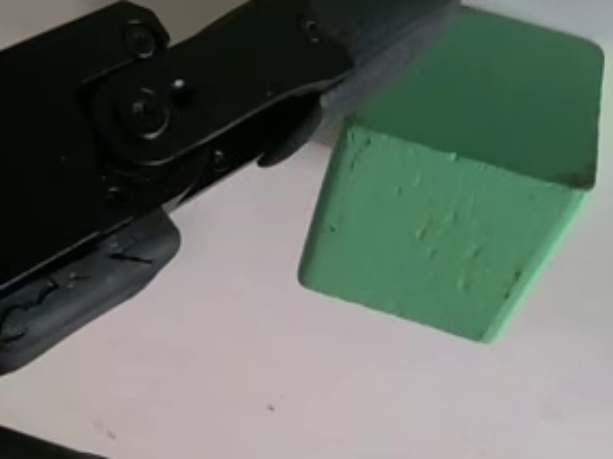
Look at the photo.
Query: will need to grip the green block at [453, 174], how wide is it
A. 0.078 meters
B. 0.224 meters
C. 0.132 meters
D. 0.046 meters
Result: D. 0.046 meters
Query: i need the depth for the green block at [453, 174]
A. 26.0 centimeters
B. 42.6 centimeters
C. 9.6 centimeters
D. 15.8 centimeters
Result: D. 15.8 centimeters
